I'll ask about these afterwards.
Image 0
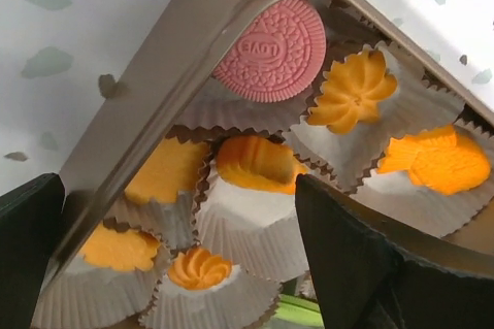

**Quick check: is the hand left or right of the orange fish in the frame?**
Left.

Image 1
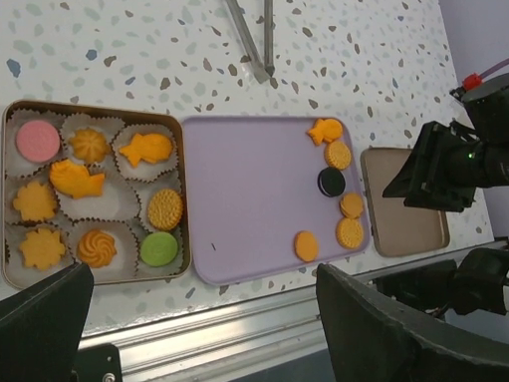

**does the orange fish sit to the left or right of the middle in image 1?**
Left.

